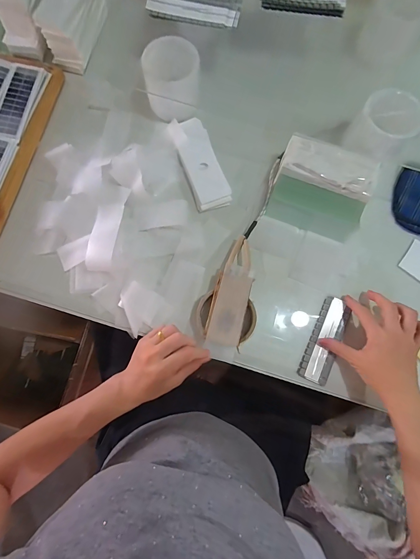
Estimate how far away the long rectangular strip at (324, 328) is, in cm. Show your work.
Endpoints: (340, 298), (309, 381)
Real size ≈ 13.5 cm
Size in the image = √((340 − 309)² + (381 − 298)²) = 89 px
Focal length ≈ 300 px
Distance = focal length × real size ÷ size in the image = 300 × 13.5 ÷ 89 = 45.5 cm
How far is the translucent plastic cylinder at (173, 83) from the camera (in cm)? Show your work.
Endpoints: (169, 35), (169, 122)
Real size ≈ 14.0 cm
Size in the image = 122 − 35 = 87 px
Distance = focal length × real size ÷ size in the image = 300 × 14.0 ÷ 87 = 48.3 cm
